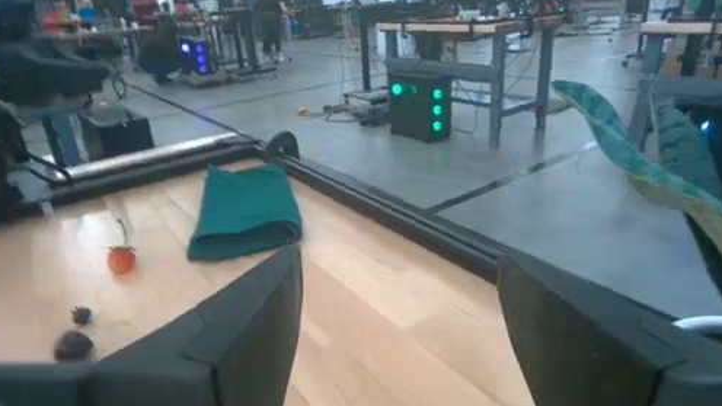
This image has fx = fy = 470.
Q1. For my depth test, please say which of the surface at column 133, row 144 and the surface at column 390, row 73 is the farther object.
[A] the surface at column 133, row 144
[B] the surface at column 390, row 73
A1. [B] the surface at column 390, row 73

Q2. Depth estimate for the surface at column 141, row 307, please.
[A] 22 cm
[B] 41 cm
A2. [B] 41 cm

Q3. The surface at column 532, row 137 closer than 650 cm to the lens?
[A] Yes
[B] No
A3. [A] Yes

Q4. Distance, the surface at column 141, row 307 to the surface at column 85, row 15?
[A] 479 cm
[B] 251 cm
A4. [A] 479 cm

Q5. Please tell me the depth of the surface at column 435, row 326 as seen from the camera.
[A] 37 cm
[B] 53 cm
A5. [A] 37 cm

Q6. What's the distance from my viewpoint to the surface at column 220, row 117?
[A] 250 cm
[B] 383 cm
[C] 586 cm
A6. [B] 383 cm

